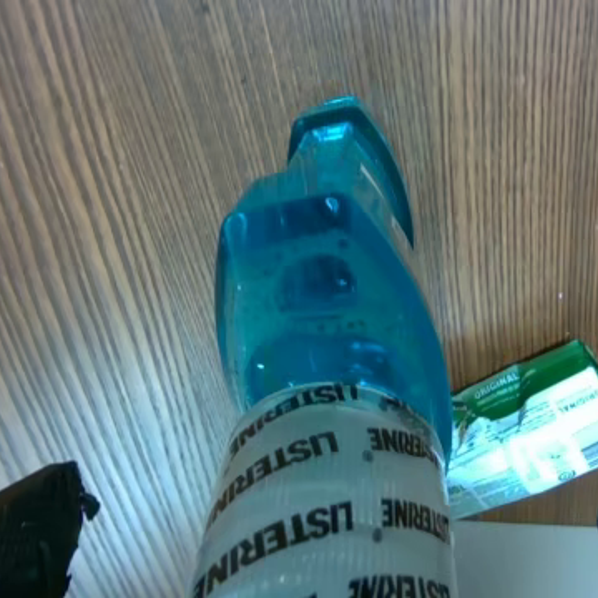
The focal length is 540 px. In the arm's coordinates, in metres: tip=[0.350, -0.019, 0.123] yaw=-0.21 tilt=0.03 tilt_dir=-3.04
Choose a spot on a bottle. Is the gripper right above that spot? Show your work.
Bottle: at (328, 520)
Where the gripper would land: (351, 232)
Gap right in the picture ≈ -0.001 m
Gap up in the picture ≈ 0.026 m, ignoring height (the point only appears below the landing spot because of the viewpoint)
Picture right, in the arm's axes = (cos(yaw), sin(yaw)) = (cos(-0.21), sin(-0.21)) = (0.978, -0.208)
Picture up, in the arm's axes = (-sin(yaw), cos(yaw)) = (0.208, 0.978)
Move = gap right × picture right + gap up × picture up = -0.001 × (0.978, -0.208) + 0.026 × (0.208, 0.978) = (0.004, 0.026) m
Target = tip + move = (0.350, -0.019) + (0.004, 0.026) = (0.354, 0.007) m
Distance to move = √(0.004² + 0.026²) = 0.026 m
Lined up (within 0.02 m)? 0.026 ≥ 0.02, so no
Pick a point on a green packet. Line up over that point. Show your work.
Green packet: at (537, 416)
Where the gripper would land: (351, 232)
Gap right in the picture ≈ 0.076 m
Gap up in the picture ≈ -0.064 m
Picture right, in the arm's axes = (cos(yaw), sin(yaw)) = (cos(-0.21), sin(-0.21)) = (0.978, -0.208)
Picture up, in the arm's axes = (-sin(yaw), cos(yaw)) = (0.208, 0.978)
Move = gap right × picture right + gap up × picture up = 0.076 × (0.978, -0.208) + (-0.064) × (0.208, 0.978) = (0.061, -0.078) m
Target = tip + move = (0.350, -0.019) + (0.061, -0.078) = (0.411, -0.097) m
Distance to move = √(0.061² + (-0.078)²) = 0.099 m
Lined up to begin with (within 0.02 m)? 0.099 ≥ 0.02, so no
